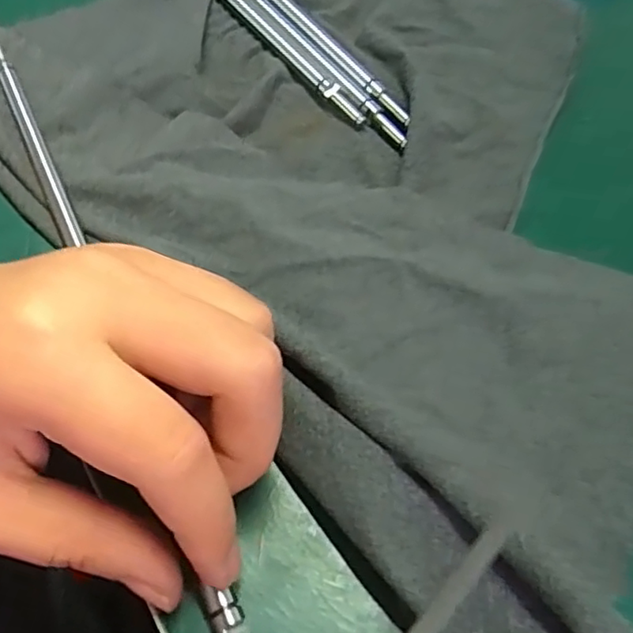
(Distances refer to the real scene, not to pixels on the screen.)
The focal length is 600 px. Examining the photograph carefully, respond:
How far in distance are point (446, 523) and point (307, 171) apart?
13.7 cm

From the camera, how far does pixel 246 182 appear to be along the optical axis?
22.3 cm

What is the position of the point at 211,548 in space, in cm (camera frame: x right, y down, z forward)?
(-2.4, 5.2, 13.4)

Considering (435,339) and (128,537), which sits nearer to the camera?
(128,537)

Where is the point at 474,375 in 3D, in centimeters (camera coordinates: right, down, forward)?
(4.6, 1.8, 18.6)

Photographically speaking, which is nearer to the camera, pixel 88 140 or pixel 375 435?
pixel 375 435

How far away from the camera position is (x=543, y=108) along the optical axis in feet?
0.830

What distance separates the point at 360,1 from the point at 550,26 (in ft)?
0.281

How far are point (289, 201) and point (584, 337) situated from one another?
107 mm

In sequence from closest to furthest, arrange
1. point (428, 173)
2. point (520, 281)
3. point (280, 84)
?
point (520, 281) → point (428, 173) → point (280, 84)

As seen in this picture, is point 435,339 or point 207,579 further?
point 435,339

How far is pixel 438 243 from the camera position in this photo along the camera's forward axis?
0.690 feet

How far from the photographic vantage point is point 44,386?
0.115 meters

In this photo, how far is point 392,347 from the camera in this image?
0.184 metres

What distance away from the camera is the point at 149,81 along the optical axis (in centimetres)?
24.3

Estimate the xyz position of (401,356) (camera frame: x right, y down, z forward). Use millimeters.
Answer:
(24, 12, 182)

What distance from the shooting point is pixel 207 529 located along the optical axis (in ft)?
0.430

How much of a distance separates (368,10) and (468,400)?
0.639 ft

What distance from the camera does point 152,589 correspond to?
141 millimetres

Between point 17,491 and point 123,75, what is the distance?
0.597 feet

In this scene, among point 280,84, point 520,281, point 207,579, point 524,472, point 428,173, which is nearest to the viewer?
point 207,579

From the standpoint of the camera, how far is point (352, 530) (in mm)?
153

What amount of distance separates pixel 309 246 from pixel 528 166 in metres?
0.096
